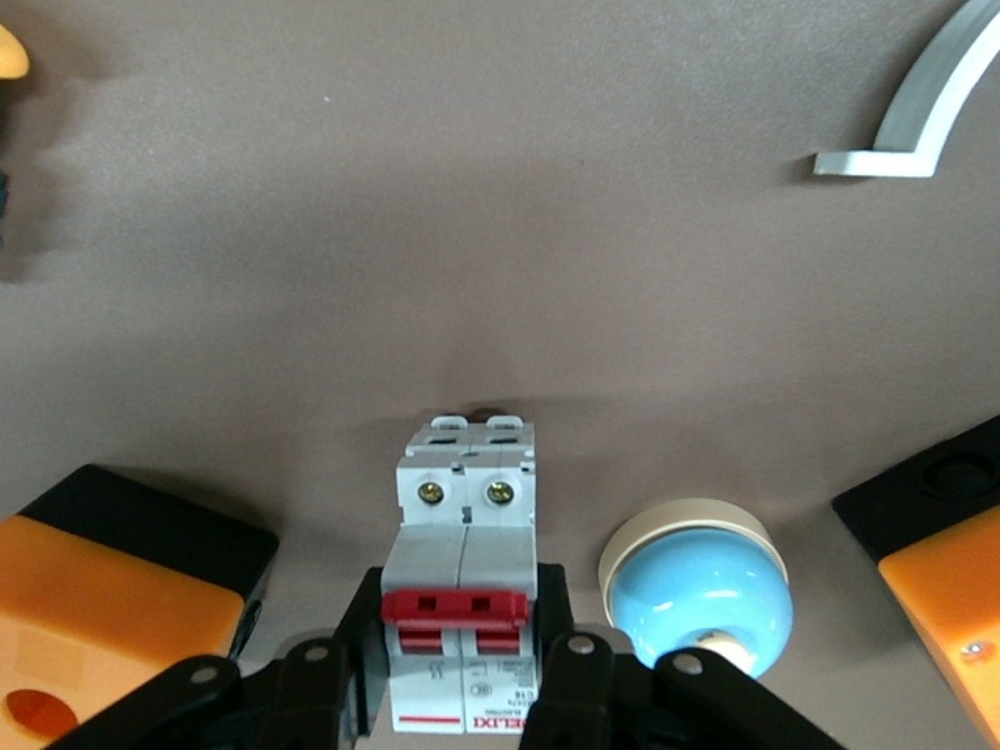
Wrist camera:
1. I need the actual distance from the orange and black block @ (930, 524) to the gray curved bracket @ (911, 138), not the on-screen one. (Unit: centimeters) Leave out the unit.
11.0
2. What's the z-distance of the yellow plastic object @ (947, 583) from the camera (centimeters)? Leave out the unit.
16.0
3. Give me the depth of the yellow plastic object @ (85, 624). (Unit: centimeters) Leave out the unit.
16.6
